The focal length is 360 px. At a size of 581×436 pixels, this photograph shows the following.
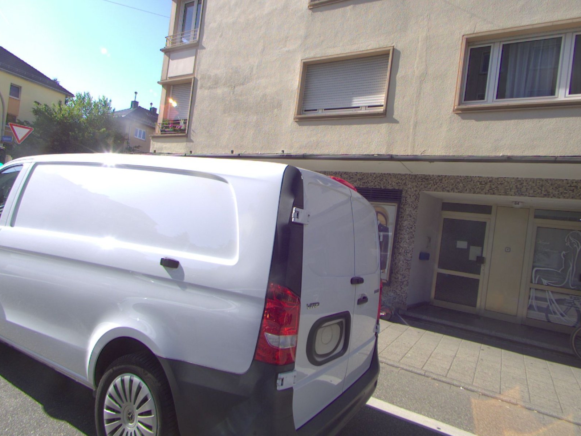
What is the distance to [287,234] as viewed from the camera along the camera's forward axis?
160 cm

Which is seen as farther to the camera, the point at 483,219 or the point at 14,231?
the point at 483,219

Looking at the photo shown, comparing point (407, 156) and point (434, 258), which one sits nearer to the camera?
point (407, 156)

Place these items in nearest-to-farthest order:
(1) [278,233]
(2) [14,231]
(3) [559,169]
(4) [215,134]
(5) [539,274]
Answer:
(1) [278,233], (2) [14,231], (3) [559,169], (5) [539,274], (4) [215,134]

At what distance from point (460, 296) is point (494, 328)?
2.92ft

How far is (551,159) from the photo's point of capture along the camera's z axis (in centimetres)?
628

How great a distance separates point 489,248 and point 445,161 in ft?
9.28

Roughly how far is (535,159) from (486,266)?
3.07 m

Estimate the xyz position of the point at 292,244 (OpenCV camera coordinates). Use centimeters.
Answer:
(1, 12, 172)

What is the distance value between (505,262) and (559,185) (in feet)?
6.67

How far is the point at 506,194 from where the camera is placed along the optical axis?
6.59 meters

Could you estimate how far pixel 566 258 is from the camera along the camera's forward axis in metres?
7.18

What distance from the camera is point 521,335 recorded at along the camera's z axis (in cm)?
725

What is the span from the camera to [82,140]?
3194 centimetres

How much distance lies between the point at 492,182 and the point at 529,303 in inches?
104

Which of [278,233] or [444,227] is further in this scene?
[444,227]

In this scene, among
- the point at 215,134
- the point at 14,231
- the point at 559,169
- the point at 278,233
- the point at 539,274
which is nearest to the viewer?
the point at 278,233

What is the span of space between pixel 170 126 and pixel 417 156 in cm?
773

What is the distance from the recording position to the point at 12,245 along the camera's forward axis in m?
2.82

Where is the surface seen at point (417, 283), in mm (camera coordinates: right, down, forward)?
(2730, 1363, 7688)

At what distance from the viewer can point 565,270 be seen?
716 cm

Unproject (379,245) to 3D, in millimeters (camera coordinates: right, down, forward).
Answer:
(683, 200, 2742)

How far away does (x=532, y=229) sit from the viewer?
293 inches
